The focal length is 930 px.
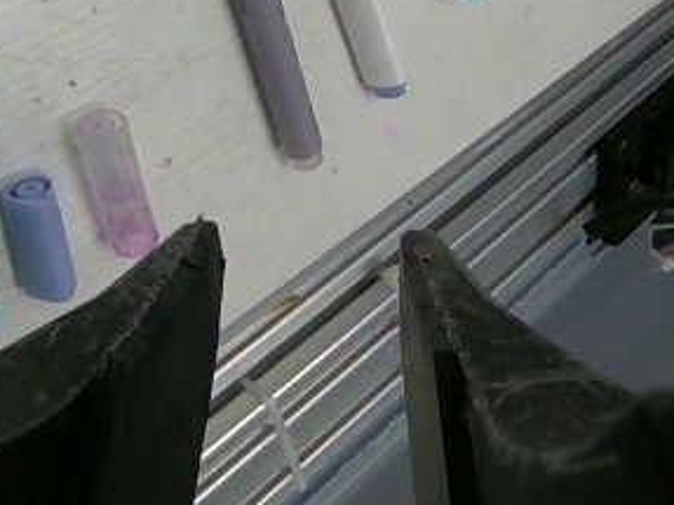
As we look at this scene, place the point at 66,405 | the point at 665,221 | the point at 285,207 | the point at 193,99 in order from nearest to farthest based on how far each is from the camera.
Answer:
the point at 66,405 < the point at 193,99 < the point at 285,207 < the point at 665,221

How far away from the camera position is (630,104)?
16.72 inches

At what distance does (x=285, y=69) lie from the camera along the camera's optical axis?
24.2 centimetres

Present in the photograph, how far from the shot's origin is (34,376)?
0.289 ft

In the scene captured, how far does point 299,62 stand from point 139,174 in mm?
53

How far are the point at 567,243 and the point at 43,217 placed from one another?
0.295 metres

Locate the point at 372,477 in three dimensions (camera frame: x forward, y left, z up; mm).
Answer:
(415, -16, -97)

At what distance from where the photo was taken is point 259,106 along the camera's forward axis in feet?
0.842

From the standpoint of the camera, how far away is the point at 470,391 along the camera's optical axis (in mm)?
84

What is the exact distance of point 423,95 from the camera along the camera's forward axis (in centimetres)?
30.7

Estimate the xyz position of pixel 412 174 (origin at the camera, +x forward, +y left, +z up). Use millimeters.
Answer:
(325, -27, 28)

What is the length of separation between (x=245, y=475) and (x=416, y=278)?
24.3cm

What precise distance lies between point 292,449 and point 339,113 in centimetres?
14.1

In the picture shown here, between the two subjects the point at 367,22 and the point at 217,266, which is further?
the point at 367,22

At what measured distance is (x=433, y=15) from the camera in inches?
11.41

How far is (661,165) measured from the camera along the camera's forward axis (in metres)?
0.451

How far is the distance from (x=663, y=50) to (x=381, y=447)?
223mm

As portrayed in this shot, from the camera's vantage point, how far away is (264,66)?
24.1cm

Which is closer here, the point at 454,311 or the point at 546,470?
the point at 546,470

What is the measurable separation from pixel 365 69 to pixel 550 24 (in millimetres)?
105

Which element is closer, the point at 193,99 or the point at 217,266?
the point at 217,266

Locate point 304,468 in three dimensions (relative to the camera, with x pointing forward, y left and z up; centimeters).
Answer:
(37.2, 1.3, -8.3)

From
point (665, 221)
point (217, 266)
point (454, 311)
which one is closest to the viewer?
point (454, 311)
